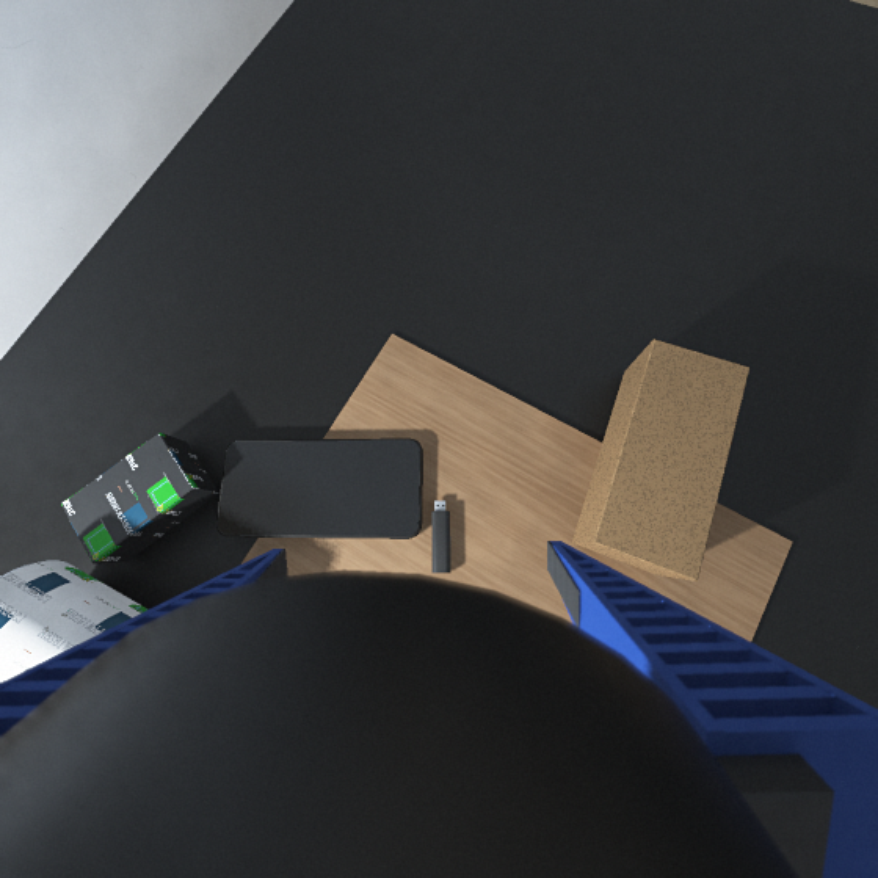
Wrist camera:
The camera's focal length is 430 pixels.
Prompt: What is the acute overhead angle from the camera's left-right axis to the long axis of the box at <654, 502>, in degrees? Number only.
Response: 69

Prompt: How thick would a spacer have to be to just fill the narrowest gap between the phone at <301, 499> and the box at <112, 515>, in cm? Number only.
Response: 0.6

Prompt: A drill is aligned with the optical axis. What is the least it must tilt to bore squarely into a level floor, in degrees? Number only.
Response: 14

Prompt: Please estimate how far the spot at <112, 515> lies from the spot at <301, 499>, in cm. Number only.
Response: 12.4

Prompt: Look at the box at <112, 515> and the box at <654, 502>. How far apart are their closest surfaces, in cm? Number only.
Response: 25.6

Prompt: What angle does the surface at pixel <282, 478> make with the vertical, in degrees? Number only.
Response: 90

